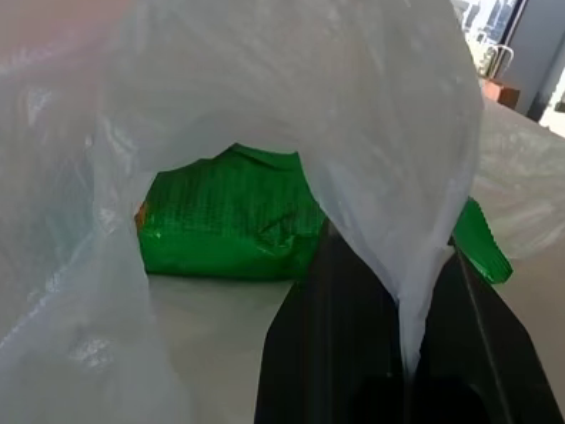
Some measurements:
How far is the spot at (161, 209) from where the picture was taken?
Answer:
0.232 m
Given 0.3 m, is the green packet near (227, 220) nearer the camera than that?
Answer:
Yep
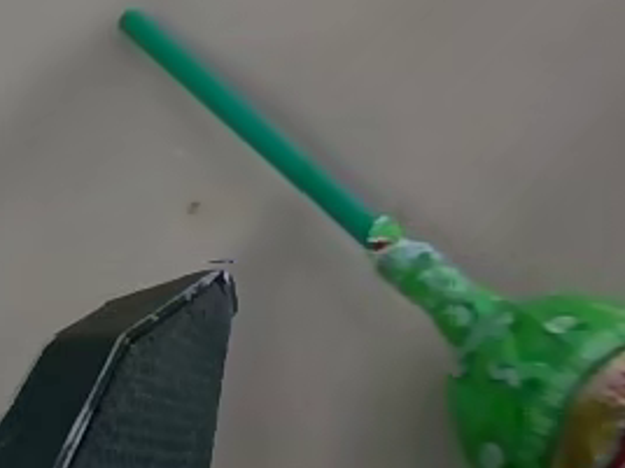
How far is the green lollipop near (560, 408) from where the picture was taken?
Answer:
0.097 m
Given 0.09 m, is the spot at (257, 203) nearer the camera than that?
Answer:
Nope
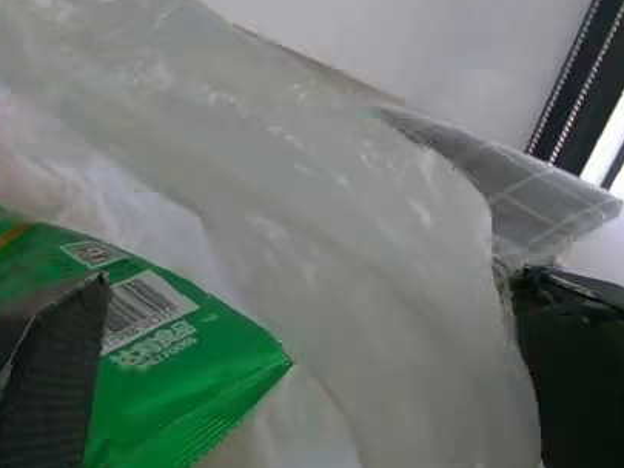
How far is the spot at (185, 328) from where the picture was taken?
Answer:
0.129 m
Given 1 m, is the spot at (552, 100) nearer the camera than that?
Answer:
Yep
